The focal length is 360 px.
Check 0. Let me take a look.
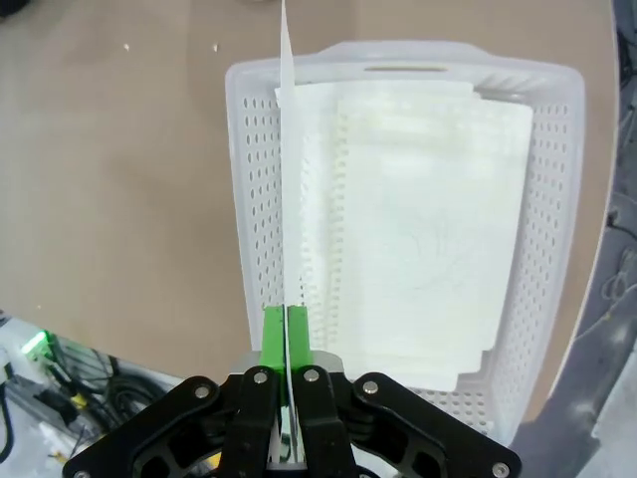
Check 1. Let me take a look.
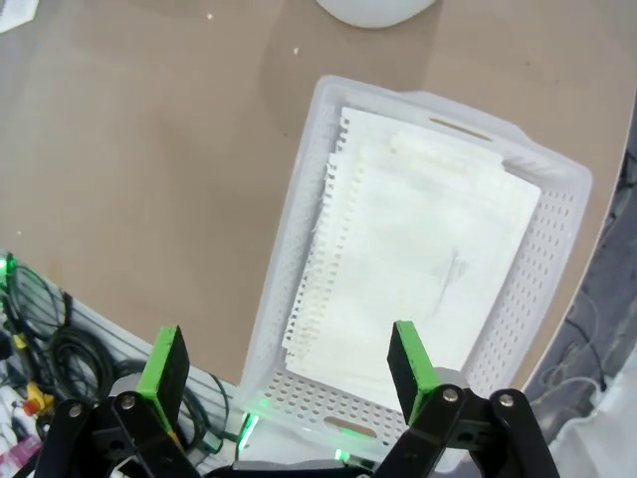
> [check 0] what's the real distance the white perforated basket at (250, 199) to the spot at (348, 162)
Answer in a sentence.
Going straight from the white perforated basket at (250, 199) to the spot at (348, 162) covers 85 millimetres.
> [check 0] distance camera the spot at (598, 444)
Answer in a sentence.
The camera sees the spot at (598, 444) at a depth of 1274 millimetres.
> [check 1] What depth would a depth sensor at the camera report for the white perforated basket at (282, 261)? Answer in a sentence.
The distance between the lens and the white perforated basket at (282, 261) is 280 millimetres.
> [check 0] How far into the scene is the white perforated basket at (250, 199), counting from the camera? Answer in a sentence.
Looking through the camera, the white perforated basket at (250, 199) is about 230 millimetres away.
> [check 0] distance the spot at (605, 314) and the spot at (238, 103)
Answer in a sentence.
Going straight from the spot at (605, 314) to the spot at (238, 103) covers 1501 millimetres.
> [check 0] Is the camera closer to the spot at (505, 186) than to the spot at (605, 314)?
Yes.
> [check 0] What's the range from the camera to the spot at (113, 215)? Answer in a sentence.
Judging by eye, the spot at (113, 215) is 348 millimetres from the camera.
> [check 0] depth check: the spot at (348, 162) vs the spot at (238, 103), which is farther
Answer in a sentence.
Comparing how far the spot at (348, 162) and the spot at (238, 103) are from the camera, the farther is the spot at (348, 162).
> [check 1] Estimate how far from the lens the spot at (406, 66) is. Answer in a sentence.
The distance from the camera to the spot at (406, 66) is 288 millimetres.
